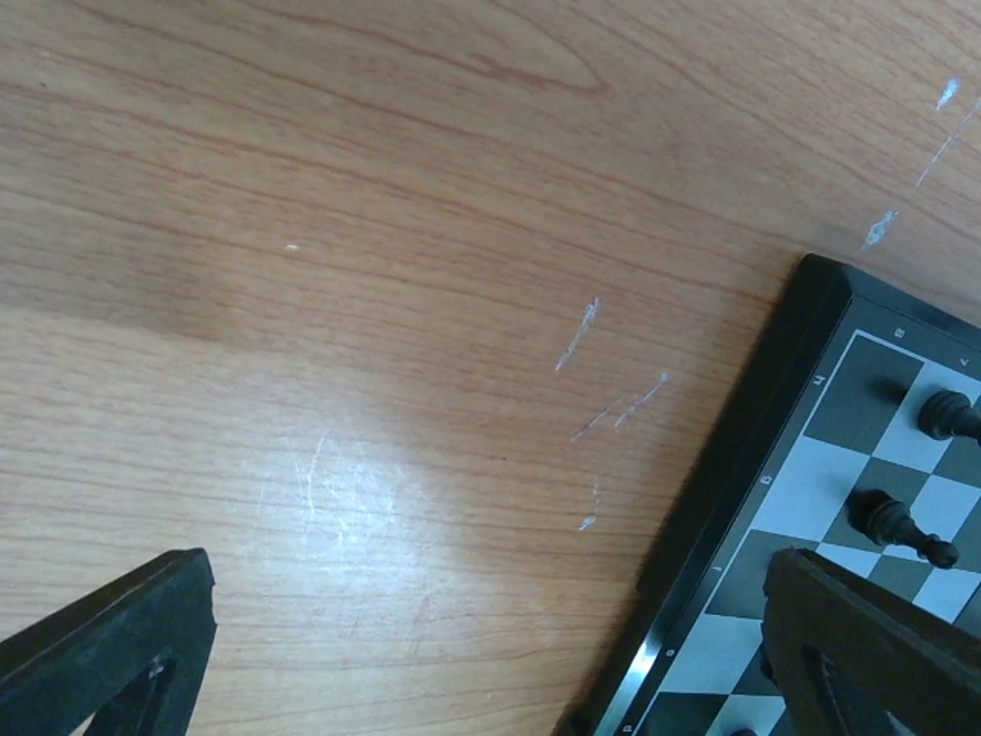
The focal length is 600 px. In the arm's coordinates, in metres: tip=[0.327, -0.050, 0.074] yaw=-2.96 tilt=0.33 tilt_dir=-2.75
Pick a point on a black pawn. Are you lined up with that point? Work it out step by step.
Black pawn: at (877, 514)
Spot straight below the gripper: (411, 425)
Gap right in the picture ≈ 0.142 m
Gap up in the picture ≈ -0.044 m
Picture right, in the arm's axes = (cos(yaw), sin(yaw)) = (cos(-2.96), sin(-2.96)) = (-0.984, -0.181)
Picture up, in the arm's axes = (-sin(yaw), cos(yaw)) = (0.181, -0.984)
Move = gap right * picture right + gap up * picture up = 0.142 * (-0.984, -0.181) + (-0.044) * (0.181, -0.984) = (-0.148, 0.018) m
Target = tip + move = (0.327, -0.050) + (-0.148, 0.018) = (0.179, -0.032) m
Length of the move = sqrt((-0.148)^2 + 0.018^2) = 0.149 m
Lined up (within 0.02 m)? 0.149 >= 0.02, so no
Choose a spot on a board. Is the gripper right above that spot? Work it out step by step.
Board: at (816, 428)
Spot straight below the gripper: (411, 425)
Gap right in the picture ≈ 0.113 m
Gap up in the picture ≈ -0.011 m
Picture right, in the arm's axes = (cos(yaw), sin(yaw)) = (cos(-2.96), sin(-2.96)) = (-0.984, -0.181)
Picture up, in the arm's axes = (-sin(yaw), cos(yaw)) = (0.181, -0.984)
Move = gap right * picture right + gap up * picture up = 0.113 * (-0.984, -0.181) + (-0.011) * (0.181, -0.984) = (-0.113, -0.010) m
Target = tip + move = (0.327, -0.050) + (-0.113, -0.010) = (0.214, -0.060) m
Length of the move = sqrt((-0.113)^2 + (-0.010)^2) = 0.113 m
Lined up (within 0.02 m)? 0.113 >= 0.02, so no
